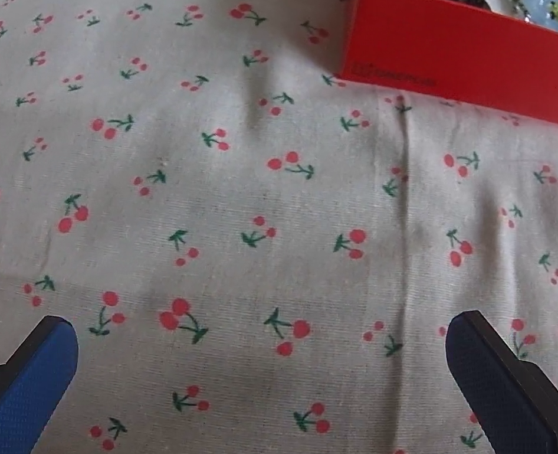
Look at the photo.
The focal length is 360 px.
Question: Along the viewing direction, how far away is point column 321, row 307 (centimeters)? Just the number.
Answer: 15.1

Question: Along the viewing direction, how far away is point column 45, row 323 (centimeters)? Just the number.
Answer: 9.8

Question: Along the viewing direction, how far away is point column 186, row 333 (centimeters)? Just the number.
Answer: 14.6

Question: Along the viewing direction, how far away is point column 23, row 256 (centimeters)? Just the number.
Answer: 15.5

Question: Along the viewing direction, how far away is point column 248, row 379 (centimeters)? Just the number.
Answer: 13.9

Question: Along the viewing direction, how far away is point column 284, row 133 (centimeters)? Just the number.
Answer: 18.1

